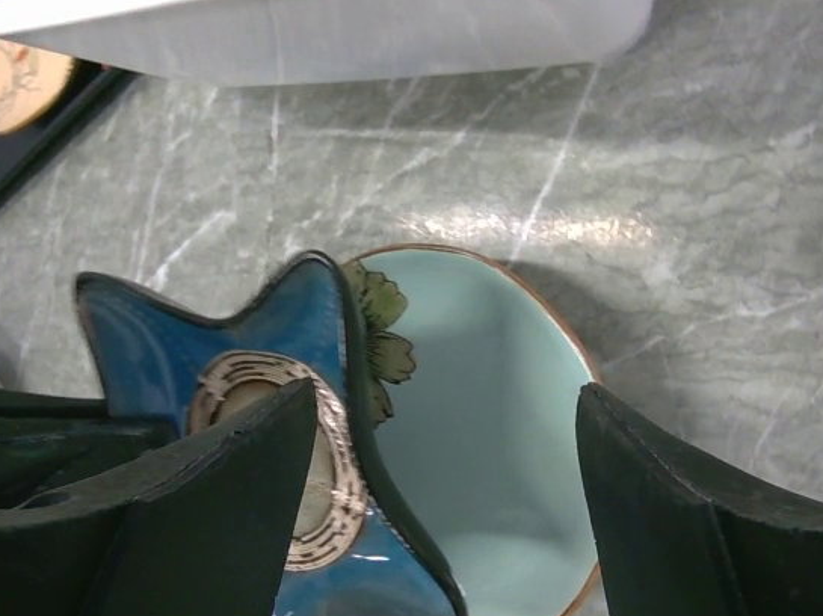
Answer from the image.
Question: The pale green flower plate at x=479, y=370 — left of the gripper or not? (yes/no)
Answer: no

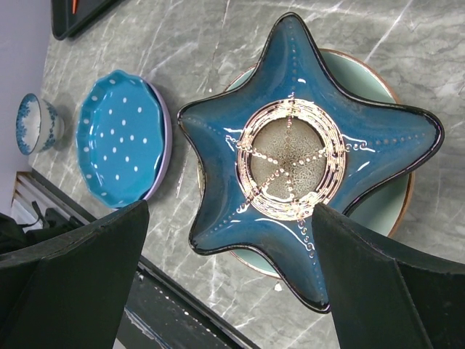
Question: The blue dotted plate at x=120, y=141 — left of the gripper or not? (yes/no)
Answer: yes

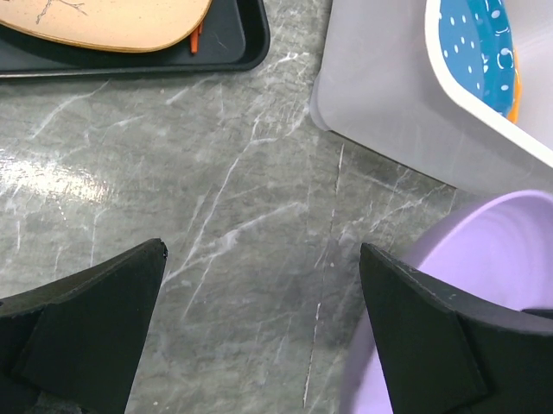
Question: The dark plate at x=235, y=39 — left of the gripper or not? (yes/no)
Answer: yes

